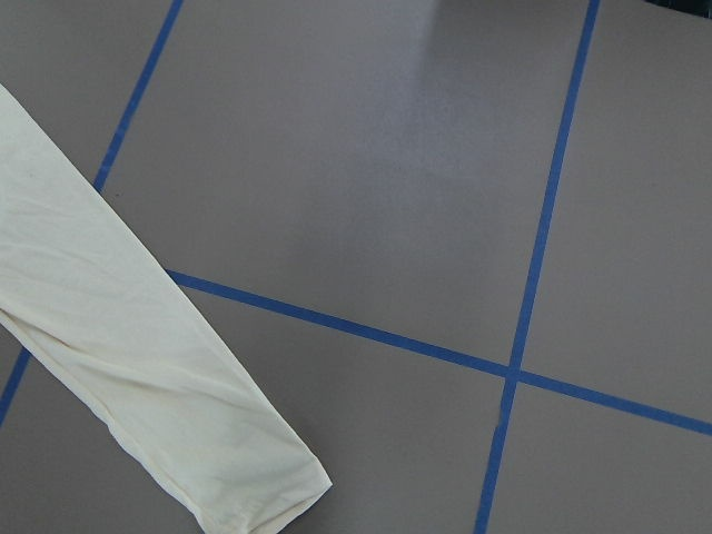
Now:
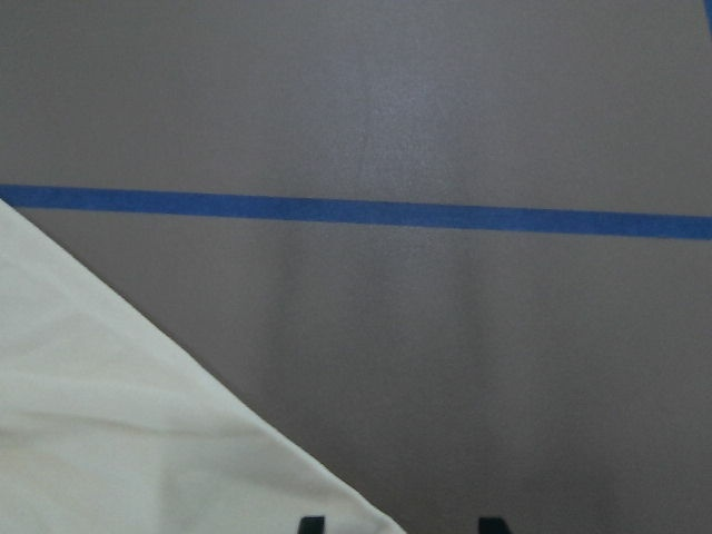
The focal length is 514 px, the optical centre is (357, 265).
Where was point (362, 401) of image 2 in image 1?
[316, 408]
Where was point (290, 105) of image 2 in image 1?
[314, 258]
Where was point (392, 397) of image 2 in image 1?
[329, 409]
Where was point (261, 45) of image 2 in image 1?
[307, 219]
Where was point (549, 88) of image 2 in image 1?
[440, 276]
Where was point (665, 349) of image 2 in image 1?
[448, 415]
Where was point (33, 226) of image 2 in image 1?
[187, 297]
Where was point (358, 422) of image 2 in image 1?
[313, 416]
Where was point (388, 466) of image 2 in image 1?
[321, 437]
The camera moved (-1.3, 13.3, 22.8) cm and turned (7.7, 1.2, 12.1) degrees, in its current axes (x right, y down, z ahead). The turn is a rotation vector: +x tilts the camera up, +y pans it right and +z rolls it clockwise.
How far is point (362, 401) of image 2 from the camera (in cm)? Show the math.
Same point in image 1: (316, 408)
Lens distortion: small
Without the rotation = (316, 408) rotated by (-7.7, -1.2, -12.1) degrees = (343, 493)
Disparity in y = 493 - 401 = 92 px
Pixels from centre = 493 - 265 = 228 px
Depth = (focal length × move down - pixels from centre × move ahead) / disparity = (514 × 13.3 - 228 × 22.8) / 92 = (6836.2 - 5198.4) / 92 = 1637.8 / 92 = 17.8 cm
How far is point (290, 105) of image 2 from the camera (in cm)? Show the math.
Same point in image 1: (314, 258)
Lens distortion: small
Without the rotation = (314, 258) rotated by (-7.7, -1.2, -12.1) degrees = (310, 337)
Disparity in y = 337 - 105 = 232 px
Pixels from centre = 337 - 265 = 72 px
Depth = (focal length × move down - pixels from centre × move ahead) / disparity = (514 × 13.3 - 72 × 22.8) / 232 = (6836.2 - 1641.6) / 232 = 5194.6 / 232 = 22.4 cm
